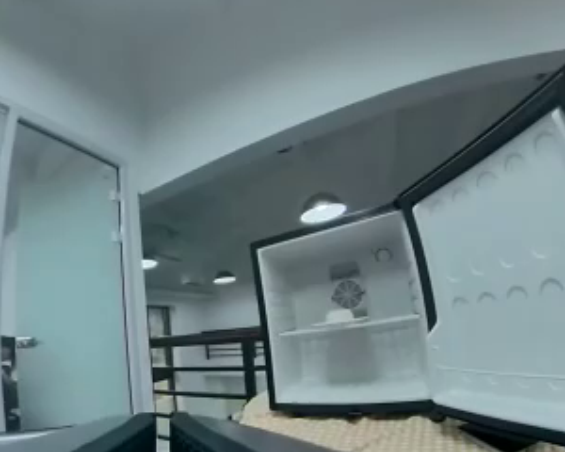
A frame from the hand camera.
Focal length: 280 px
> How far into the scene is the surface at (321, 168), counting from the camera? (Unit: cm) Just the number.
397.9
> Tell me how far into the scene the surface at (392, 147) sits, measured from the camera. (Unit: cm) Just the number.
376.1
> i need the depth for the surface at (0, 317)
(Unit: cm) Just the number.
79.7
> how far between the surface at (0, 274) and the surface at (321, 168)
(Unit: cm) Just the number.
370.2
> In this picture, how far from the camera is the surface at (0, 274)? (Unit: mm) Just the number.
856
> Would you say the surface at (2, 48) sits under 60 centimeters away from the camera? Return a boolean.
False
